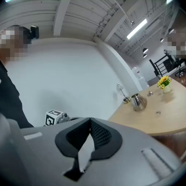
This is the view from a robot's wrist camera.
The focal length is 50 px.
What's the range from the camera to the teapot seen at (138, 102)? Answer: ~49.8 cm.
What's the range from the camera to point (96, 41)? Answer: ~149.1 cm.
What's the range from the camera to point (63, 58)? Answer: ~78.8 cm.
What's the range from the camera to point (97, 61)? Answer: ~120.3 cm.
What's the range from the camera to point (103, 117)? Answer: ~75.8 cm.
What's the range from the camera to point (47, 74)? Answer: ~58.3 cm.
